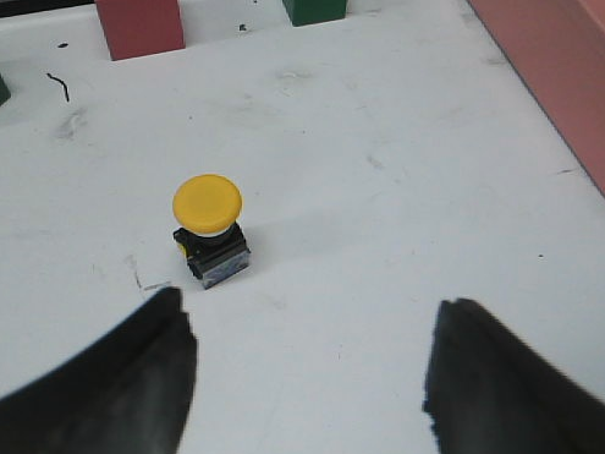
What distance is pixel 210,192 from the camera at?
337 millimetres.

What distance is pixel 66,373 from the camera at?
90 millimetres.

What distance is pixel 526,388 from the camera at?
83 millimetres.

